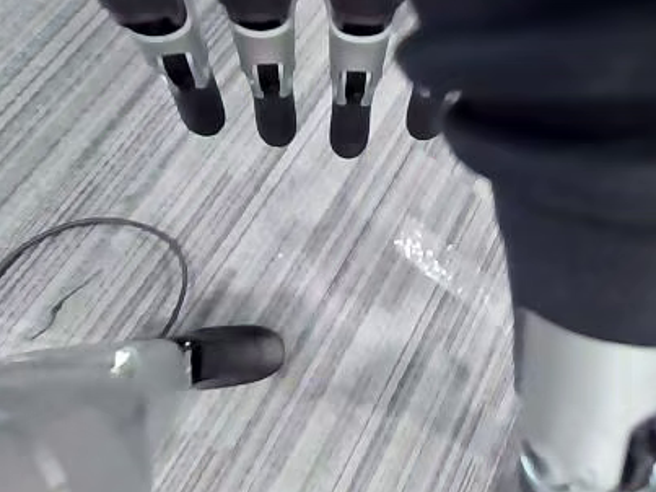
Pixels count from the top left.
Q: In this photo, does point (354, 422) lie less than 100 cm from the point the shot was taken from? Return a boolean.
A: true
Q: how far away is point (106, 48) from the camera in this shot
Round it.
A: The camera is 56 cm from point (106, 48).
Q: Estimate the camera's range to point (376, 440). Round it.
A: Roughly 60 cm from the viewpoint.
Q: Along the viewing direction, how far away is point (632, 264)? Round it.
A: The depth is 6 cm.
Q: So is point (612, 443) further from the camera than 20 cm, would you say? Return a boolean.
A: false
